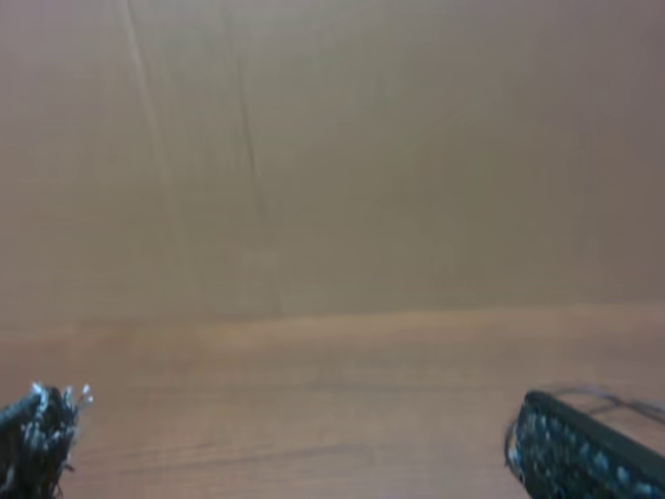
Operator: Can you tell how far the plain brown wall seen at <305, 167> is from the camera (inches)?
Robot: 25.1
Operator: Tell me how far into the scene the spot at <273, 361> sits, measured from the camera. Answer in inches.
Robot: 25.4
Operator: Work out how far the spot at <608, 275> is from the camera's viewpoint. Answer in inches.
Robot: 26.6
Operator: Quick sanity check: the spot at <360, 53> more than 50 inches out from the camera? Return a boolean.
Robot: false
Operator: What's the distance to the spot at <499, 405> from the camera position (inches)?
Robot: 20.9
